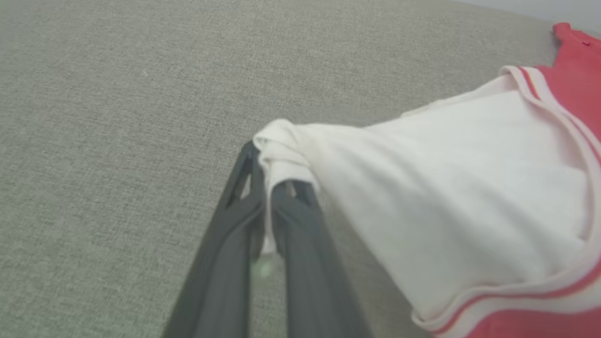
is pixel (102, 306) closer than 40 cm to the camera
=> yes
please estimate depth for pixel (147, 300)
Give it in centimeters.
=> 15.9 cm
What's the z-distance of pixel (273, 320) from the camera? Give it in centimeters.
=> 16.1 cm
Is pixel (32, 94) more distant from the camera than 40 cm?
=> no
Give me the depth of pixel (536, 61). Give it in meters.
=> 0.307 m
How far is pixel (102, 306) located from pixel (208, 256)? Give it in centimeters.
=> 11.9 cm
